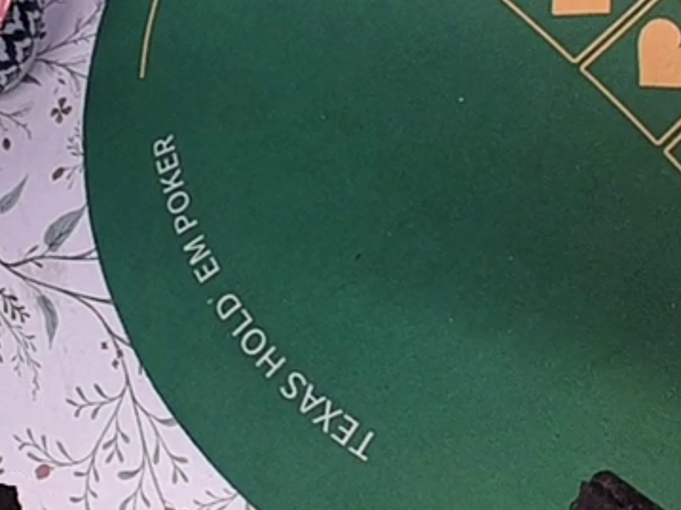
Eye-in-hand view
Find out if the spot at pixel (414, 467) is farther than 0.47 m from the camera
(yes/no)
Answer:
No.
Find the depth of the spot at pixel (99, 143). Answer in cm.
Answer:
29.5 cm.
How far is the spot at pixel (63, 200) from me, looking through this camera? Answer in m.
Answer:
0.299 m.
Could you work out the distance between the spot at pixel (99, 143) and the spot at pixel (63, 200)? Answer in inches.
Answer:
1.4 in.
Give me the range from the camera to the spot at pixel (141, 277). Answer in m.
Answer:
0.273 m.
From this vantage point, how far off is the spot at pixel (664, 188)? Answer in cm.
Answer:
21.2 cm.
